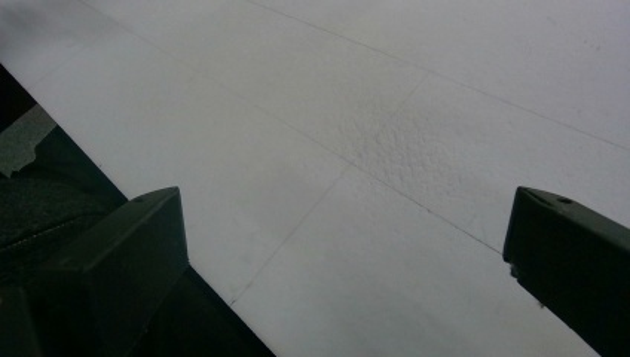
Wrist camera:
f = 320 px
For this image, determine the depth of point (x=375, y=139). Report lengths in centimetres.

About 21 centimetres

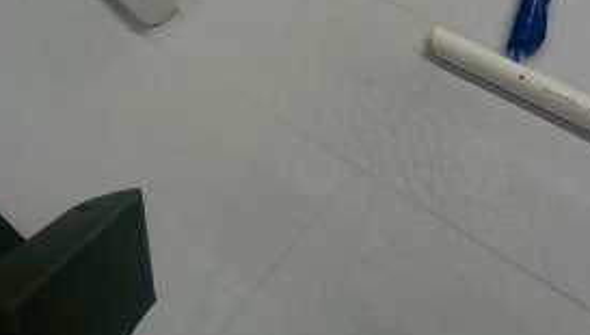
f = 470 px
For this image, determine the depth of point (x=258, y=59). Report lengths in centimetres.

About 24 centimetres

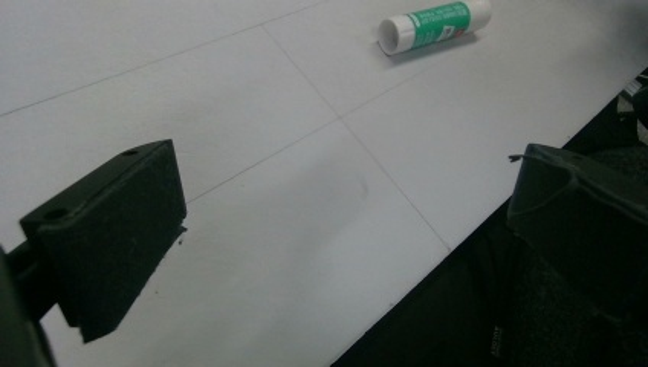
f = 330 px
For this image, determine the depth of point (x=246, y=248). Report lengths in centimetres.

About 17 centimetres

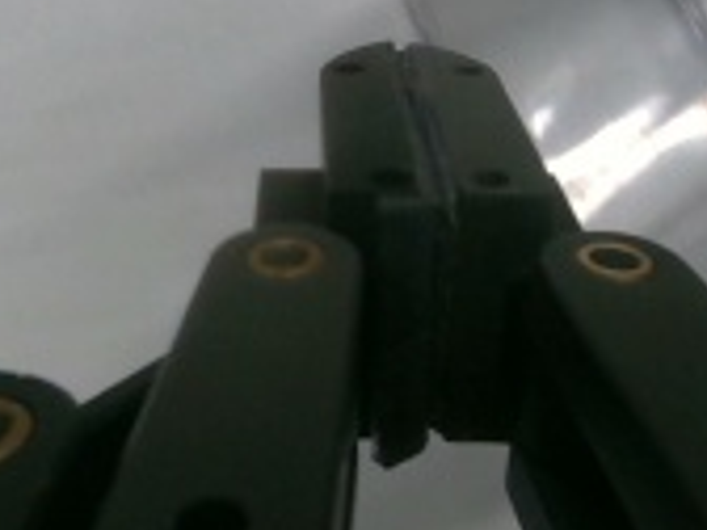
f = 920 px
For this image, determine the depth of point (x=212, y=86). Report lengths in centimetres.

About 14 centimetres

